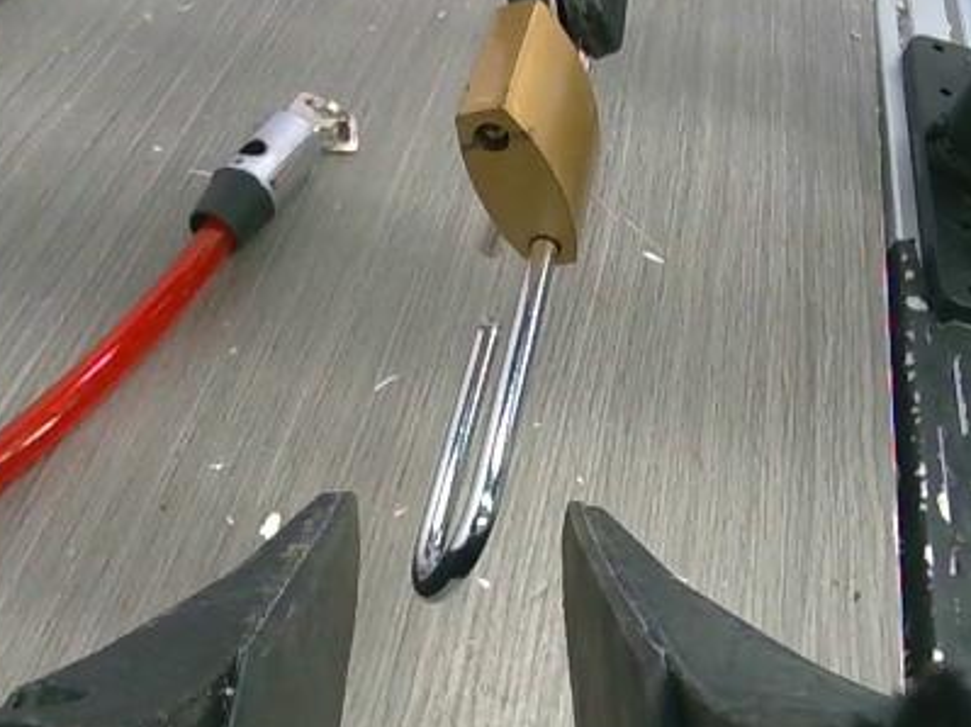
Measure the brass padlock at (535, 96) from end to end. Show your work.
Actual span ≈ 3.3 cm
Endpoints: (506, 238), (552, 14)
Span in the image = √((552 − 506)² + (238 − 14)²) = 229 px
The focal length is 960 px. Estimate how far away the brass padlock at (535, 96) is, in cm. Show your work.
Distance from the camera = focal length × actual span / span in the image = 960 × 3.3 / 229 = 13.8 cm
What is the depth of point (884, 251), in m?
0.398
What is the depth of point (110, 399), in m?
0.294
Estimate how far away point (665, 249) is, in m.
0.376
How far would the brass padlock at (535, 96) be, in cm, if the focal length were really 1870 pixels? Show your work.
Distance from the camera = focal length × actual span / span in the image = 1870 × 3.3 / 229 = 26.9 cm
